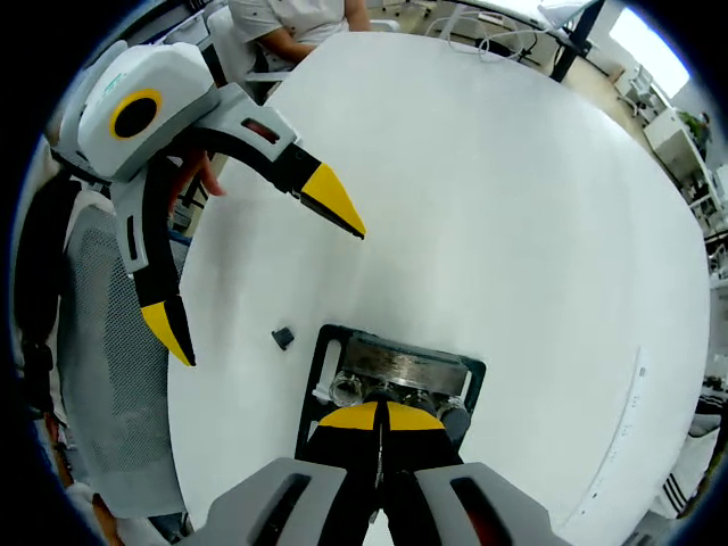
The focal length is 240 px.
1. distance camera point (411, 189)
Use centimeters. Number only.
20.1
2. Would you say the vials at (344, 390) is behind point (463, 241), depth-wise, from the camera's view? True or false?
False
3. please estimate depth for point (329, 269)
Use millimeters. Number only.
195
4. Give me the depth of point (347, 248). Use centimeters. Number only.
19.6
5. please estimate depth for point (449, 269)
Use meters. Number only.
0.189
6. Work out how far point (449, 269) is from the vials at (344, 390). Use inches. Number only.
4.9
